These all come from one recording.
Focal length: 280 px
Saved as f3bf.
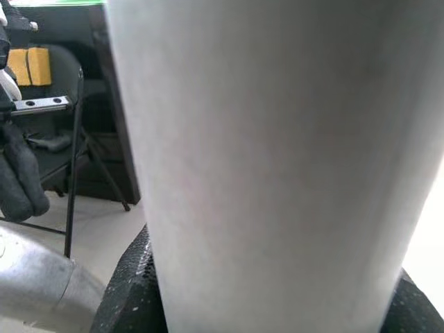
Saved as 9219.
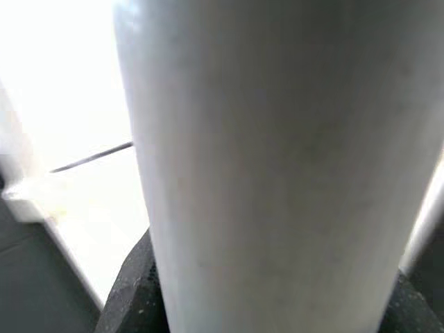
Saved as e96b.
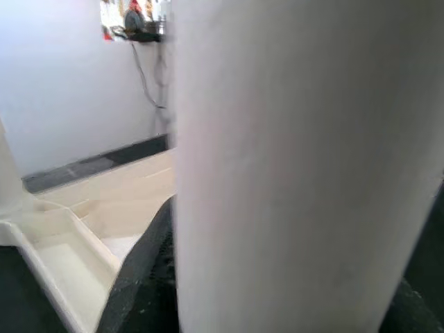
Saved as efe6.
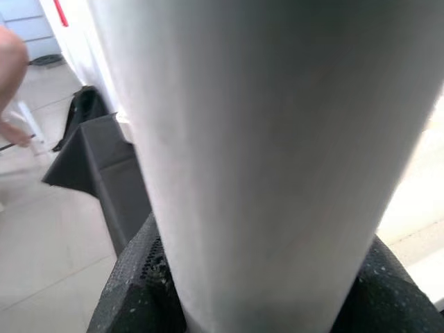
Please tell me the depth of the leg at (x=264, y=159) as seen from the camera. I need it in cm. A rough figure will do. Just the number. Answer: 4
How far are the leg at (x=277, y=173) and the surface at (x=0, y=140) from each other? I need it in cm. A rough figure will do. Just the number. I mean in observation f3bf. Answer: 22
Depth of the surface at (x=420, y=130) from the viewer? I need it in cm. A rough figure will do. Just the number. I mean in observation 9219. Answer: 5
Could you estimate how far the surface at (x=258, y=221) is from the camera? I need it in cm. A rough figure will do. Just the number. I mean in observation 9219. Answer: 5
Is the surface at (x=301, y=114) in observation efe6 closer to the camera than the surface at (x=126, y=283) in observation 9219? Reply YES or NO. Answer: YES
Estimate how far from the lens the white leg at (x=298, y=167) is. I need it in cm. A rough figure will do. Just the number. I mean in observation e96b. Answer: 5
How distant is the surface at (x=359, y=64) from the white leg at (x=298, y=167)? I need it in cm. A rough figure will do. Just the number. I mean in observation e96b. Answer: 2
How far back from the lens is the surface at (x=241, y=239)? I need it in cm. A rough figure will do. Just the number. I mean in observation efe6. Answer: 5
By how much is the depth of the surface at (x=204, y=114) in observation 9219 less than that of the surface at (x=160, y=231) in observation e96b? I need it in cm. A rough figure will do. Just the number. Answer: 3
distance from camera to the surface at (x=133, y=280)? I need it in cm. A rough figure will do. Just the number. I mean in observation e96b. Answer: 6
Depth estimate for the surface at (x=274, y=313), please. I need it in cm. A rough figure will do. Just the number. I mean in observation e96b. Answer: 6
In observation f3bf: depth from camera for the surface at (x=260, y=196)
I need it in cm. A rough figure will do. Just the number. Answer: 5
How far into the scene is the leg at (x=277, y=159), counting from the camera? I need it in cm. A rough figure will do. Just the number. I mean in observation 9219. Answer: 5
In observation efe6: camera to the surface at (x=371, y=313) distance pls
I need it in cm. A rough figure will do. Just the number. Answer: 6
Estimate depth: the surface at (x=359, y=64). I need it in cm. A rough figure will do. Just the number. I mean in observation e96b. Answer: 4
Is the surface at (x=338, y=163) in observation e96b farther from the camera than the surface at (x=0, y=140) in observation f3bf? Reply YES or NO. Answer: NO
